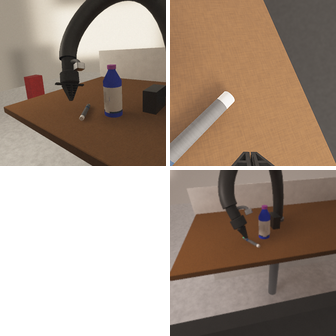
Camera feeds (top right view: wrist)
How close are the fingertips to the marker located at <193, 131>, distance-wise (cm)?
Around 6.2 cm to the marker located at <193, 131>.
